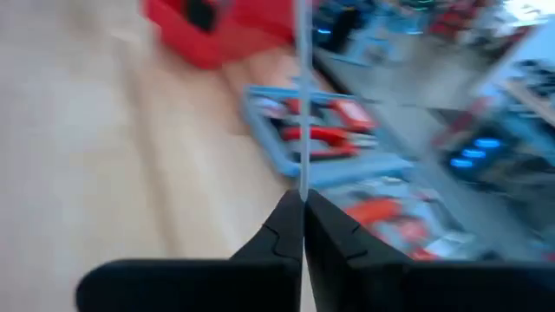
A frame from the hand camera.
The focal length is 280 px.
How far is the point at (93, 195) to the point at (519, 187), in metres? Approximately 3.574 m.
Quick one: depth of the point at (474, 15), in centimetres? Approximately 412.6 cm.
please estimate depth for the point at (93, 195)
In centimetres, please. Approximately 18.1 cm.
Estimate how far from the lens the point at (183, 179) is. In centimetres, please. Approximately 21.9 cm.
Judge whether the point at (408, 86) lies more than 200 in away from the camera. No.
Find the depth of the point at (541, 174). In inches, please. Approximately 102.0 in.
